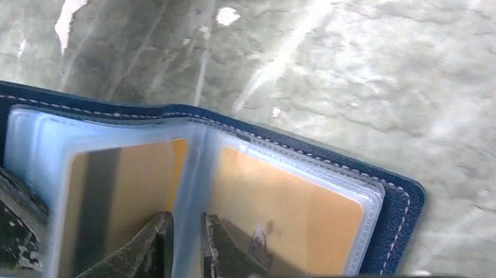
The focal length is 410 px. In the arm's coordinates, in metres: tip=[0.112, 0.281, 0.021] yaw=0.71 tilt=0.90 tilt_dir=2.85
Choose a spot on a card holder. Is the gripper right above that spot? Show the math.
Card holder: pixel (118, 162)
Spot straight below the gripper: (201, 219)
Gap right in the picture ≈ -0.008 m
Gap up in the picture ≈ 0.024 m
Picture right, in the arm's axes = (cos(yaw), sin(yaw)) = (cos(0.71), sin(0.71)) = (0.758, 0.652)
Picture up, in the arm's axes = (-sin(yaw), cos(yaw)) = (-0.652, 0.758)
Move = gap right × picture right + gap up × picture up = -0.008 × (0.758, 0.652) + 0.024 × (-0.652, 0.758) = (-0.022, 0.013) m
New position = tip + move = (0.112, 0.281) + (-0.022, 0.013) = (0.090, 0.294) m
Length of the move = √((-0.022)² + 0.013²) = 0.026 m
Lined up (within 0.02 m)? 0.026 ≥ 0.02, so no
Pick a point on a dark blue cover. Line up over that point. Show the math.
Dark blue cover: pixel (1, 95)
Spot straight below the gripper: (201, 219)
Gap right in the picture ≈ -0.025 m
Gap up in the picture ≈ 0.046 m
Picture right, in the arm's axes = (cos(yaw), sin(yaw)) = (cos(0.71), sin(0.71)) = (0.758, 0.652)
Picture up, in the arm's axes = (-sin(yaw), cos(yaw)) = (-0.652, 0.758)
Move = gap right × picture right + gap up × picture up = -0.025 × (0.758, 0.652) + 0.046 × (-0.652, 0.758) = (-0.049, 0.019) m
New position = tip + move = (0.112, 0.281) + (-0.049, 0.019) = (0.063, 0.300) m
Length of the move = √((-0.049)² + 0.019²) = 0.053 m
Already lined up (within 0.02 m)? 0.053 ≥ 0.02, so no
